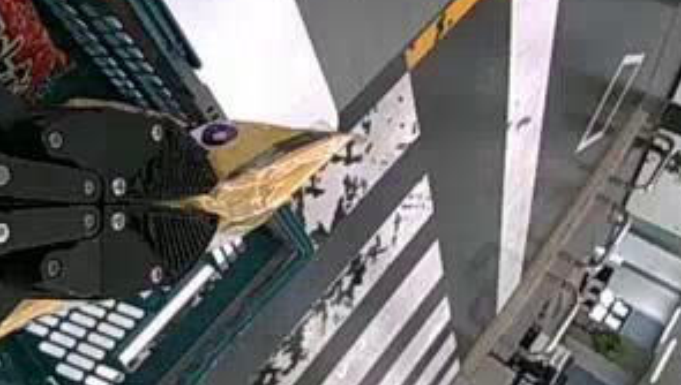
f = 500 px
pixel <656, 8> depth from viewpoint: 5.1 m
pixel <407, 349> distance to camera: 3.9 m
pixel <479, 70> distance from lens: 2.6 m
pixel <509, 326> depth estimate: 6.3 m
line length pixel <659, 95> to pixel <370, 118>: 8.6 m
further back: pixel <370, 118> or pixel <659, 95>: pixel <659, 95>
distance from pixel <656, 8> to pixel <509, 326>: 4.0 m
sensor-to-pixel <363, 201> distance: 2.3 m
